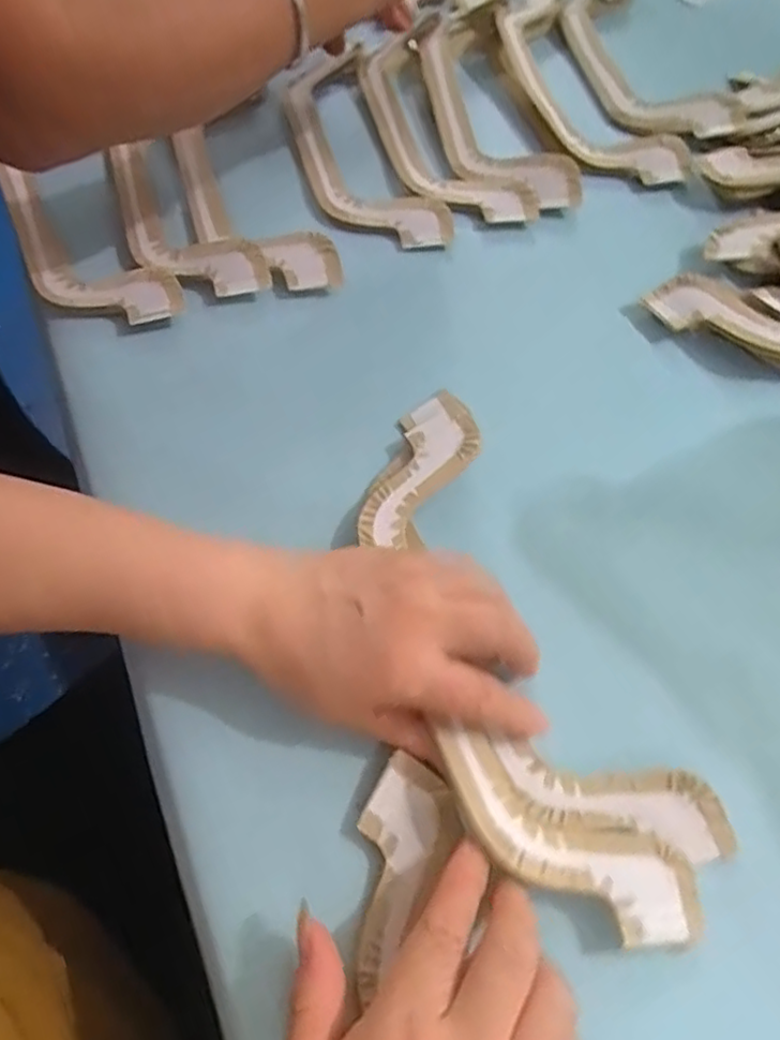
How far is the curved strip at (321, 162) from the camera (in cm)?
53.2
